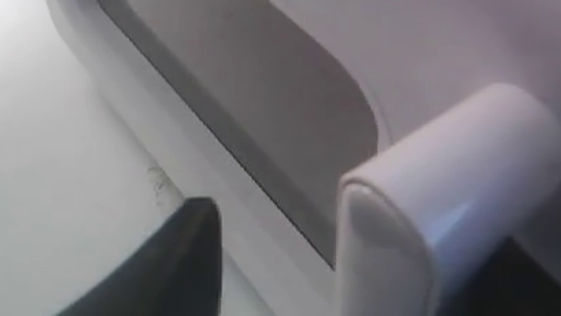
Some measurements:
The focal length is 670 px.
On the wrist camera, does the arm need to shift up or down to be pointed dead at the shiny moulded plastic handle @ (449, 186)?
up
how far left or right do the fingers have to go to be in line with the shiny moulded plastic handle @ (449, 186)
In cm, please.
right 1.3
